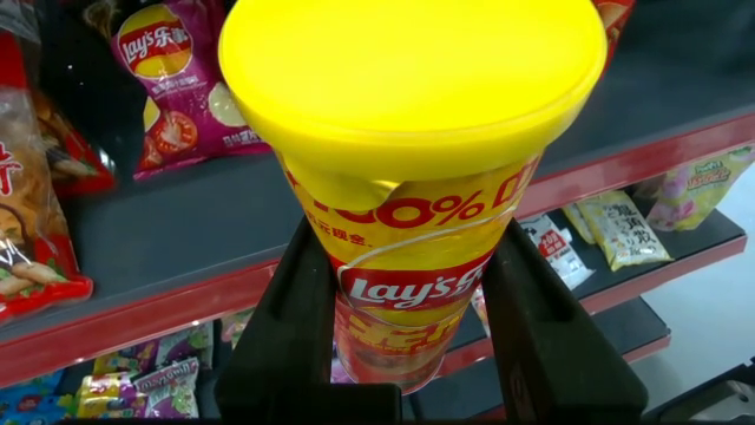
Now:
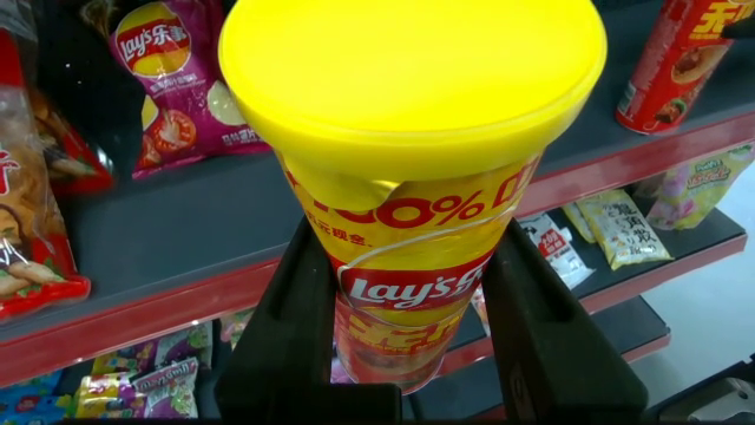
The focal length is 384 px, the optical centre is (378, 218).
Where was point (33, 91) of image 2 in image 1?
[36, 92]
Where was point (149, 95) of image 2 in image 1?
[150, 96]
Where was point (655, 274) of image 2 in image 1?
[655, 275]
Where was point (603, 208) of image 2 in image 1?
[603, 209]
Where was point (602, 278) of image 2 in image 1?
[602, 278]
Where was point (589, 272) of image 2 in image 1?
[589, 272]
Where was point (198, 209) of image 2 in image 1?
[200, 210]
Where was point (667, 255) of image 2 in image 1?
[666, 256]
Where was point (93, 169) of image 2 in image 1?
[95, 170]
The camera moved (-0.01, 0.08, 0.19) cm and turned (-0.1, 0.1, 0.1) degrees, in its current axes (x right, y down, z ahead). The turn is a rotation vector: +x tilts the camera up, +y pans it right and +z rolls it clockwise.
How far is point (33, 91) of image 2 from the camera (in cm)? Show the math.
In image 1: (36, 92)
Lens distortion: small
With the camera's turn undone = (36, 92) rotated by (0.1, -0.1, -0.1) degrees = (34, 92)
Disparity in x = 34 − 33 = 1 px, too small to triangulate
Depth by eye ≈ 39.4 cm
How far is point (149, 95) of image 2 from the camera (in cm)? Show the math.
In image 1: (150, 96)
Lens distortion: small
With the camera's turn undone = (150, 96) rotated by (0.1, -0.1, -0.1) degrees = (149, 96)
Disparity in y = 96 − 95 = 1 px, too small to triangulate
Depth by eye ≈ 39.1 cm
